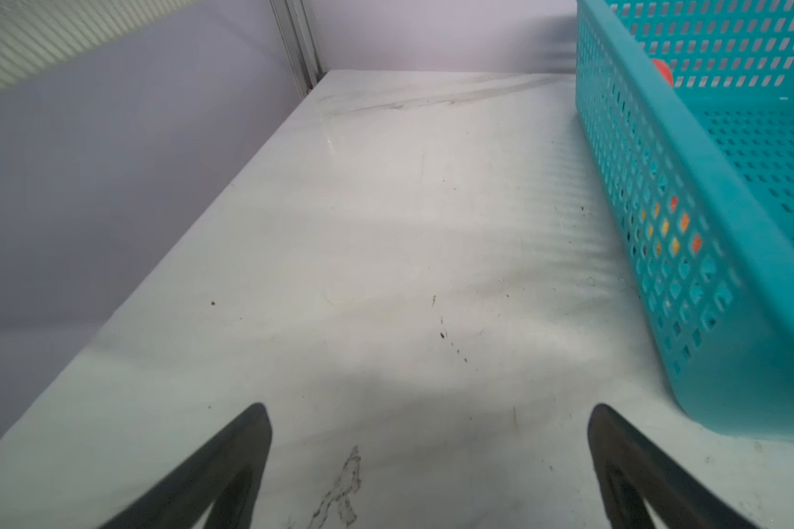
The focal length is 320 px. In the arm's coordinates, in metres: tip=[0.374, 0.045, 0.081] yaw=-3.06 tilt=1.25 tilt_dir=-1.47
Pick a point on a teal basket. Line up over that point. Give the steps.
Teal basket: at (745, 160)
Where the gripper would land: (440, 476)
Gap right in the image: about 0.241 m
Gap up in the image: about 0.180 m
Image right, in the arm's axes = (cos(yaw), sin(yaw)) = (cos(-3.06), sin(-3.06)) = (-0.997, -0.082)
Image up, in the arm's axes = (-sin(yaw), cos(yaw)) = (0.082, -0.997)
Move = gap right * image right + gap up * image up = 0.241 * (-0.997, -0.082) + 0.180 * (0.082, -0.997) = (-0.226, -0.199) m
Target = tip + move = (0.374, 0.045) + (-0.226, -0.199) = (0.148, -0.154) m
Distance to move = sqrt((-0.226)^2 + (-0.199)^2) = 0.301 m
Already lined up (within 0.02 m)? 0.301 >= 0.02, so no
